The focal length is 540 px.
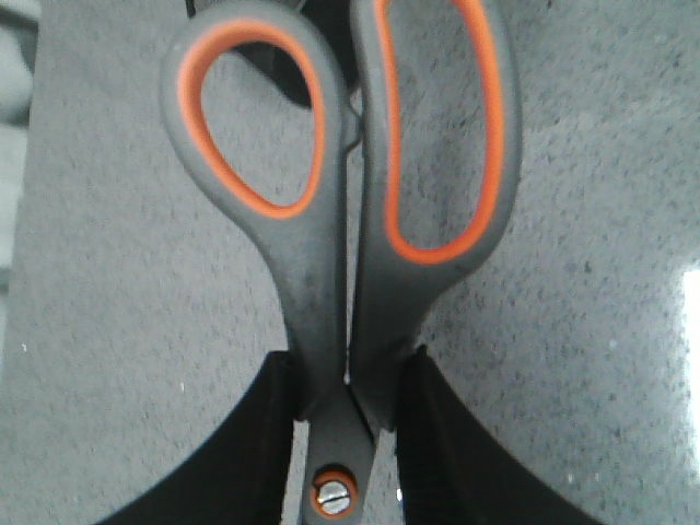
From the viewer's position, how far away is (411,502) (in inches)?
3.90

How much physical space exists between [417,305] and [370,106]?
0.046 meters

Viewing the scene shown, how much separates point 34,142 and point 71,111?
4.8cm

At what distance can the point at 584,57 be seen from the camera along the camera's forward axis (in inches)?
12.45

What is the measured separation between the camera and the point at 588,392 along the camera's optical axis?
0.289 metres

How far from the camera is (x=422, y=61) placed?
0.355 m

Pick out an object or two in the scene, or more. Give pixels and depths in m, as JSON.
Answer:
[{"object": "scissors", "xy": [340, 275], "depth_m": 0.122}]

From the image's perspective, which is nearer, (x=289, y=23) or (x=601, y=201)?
(x=289, y=23)

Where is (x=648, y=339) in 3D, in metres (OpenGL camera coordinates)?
(0.154, -0.051, -0.282)

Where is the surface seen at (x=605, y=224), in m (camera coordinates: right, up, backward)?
(0.140, 0.009, -0.298)

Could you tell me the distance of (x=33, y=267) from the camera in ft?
1.506

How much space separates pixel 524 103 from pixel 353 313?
251 millimetres

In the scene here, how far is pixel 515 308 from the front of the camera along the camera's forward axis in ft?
1.014

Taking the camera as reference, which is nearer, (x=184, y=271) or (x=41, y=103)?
(x=184, y=271)

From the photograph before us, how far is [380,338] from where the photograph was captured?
0.382ft

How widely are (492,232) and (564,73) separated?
0.241 metres

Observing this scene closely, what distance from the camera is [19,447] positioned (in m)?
0.435

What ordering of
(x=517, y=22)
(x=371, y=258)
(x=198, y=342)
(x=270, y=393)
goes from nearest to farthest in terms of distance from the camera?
(x=270, y=393) → (x=371, y=258) → (x=517, y=22) → (x=198, y=342)
